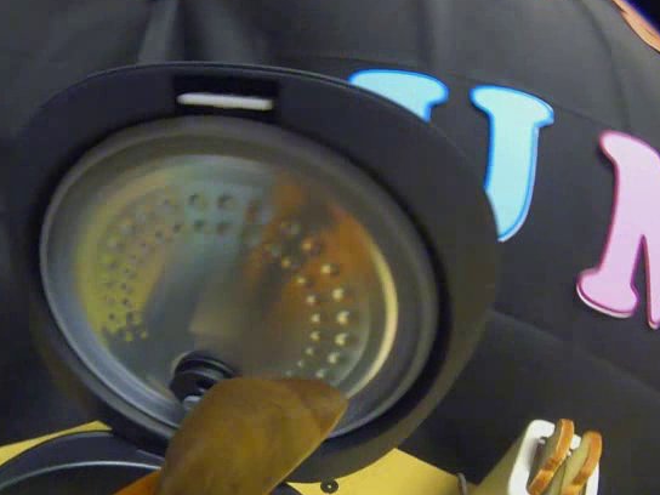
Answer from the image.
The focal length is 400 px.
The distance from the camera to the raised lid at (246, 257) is 6 inches.
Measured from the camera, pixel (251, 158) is 5 inches away.
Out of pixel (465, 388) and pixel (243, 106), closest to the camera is pixel (243, 106).
